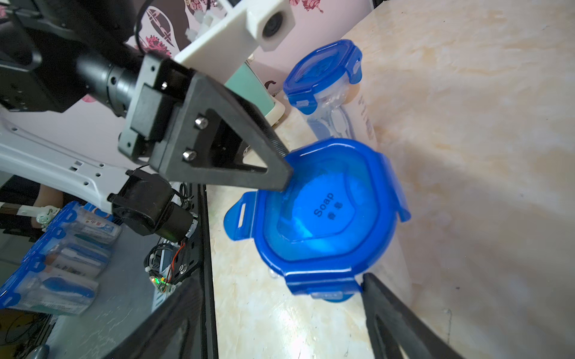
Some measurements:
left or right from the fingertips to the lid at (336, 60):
Right
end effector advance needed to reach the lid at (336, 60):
0.17 metres
